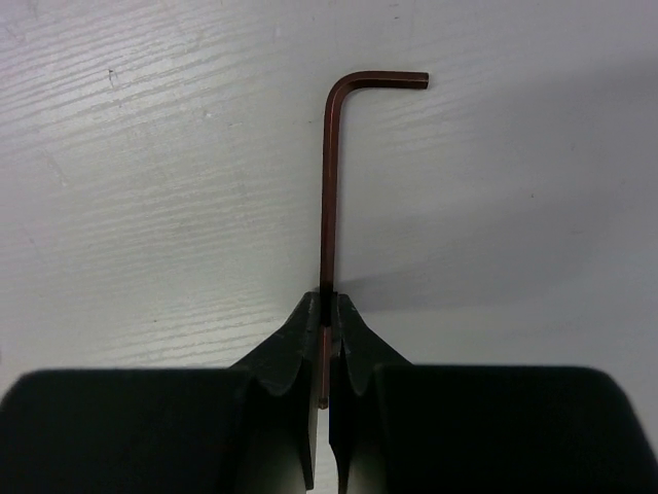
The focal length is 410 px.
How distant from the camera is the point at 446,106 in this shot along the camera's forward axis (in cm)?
12.7

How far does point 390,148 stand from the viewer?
0.432ft

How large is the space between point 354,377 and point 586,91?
0.384ft

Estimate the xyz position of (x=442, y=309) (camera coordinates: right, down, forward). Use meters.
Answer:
(0.043, 0.024, 0.149)

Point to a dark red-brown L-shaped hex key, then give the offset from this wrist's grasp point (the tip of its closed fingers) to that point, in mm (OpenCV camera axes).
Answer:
(329, 175), offset (1, -44, -15)

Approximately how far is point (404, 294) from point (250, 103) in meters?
0.084

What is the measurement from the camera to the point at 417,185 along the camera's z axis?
5.32 inches

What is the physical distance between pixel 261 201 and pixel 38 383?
0.108 metres

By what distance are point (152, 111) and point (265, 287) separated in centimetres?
7.0

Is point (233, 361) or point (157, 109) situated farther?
point (233, 361)

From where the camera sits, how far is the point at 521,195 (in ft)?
0.444

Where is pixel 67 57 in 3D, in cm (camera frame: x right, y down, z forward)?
(-8.0, -5.8, 12.4)

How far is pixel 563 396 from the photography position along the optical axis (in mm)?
31

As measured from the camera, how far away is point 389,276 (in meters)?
0.145

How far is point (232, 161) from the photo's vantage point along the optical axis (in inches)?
5.26

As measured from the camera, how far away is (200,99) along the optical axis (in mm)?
128
